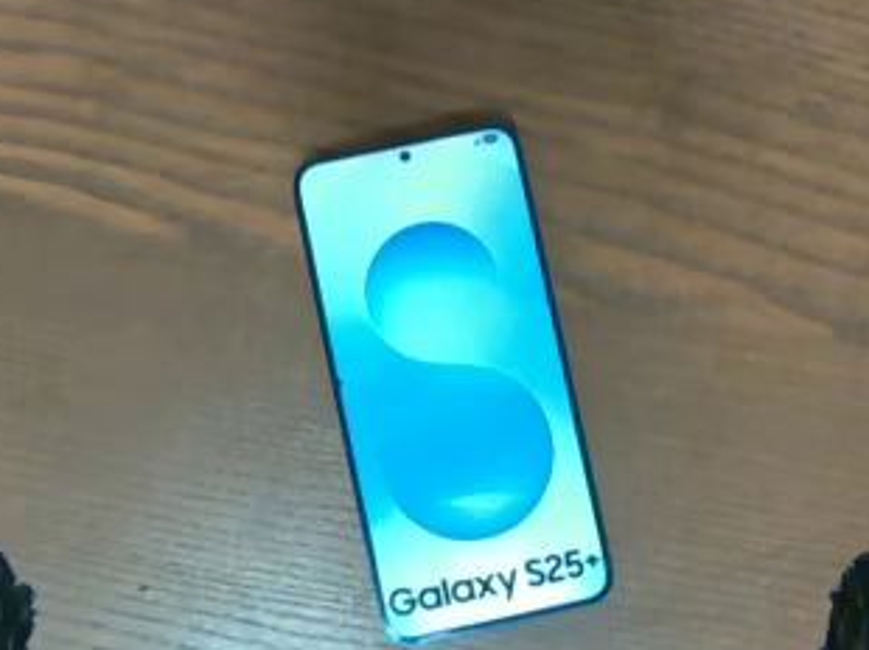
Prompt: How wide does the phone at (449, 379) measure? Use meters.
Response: About 0.074 m

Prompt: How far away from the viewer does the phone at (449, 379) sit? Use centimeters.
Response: About 29.2 cm

